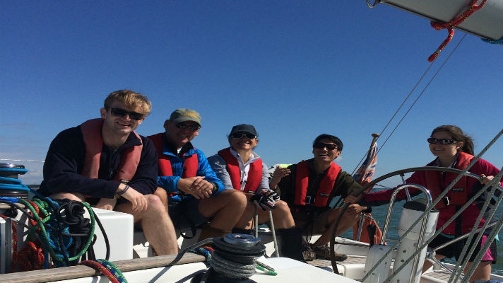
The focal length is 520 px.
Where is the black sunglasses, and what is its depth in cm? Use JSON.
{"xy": [125, 112], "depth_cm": 264.6}
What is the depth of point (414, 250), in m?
2.24
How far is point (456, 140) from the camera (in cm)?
323.1
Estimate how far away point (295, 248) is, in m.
3.14
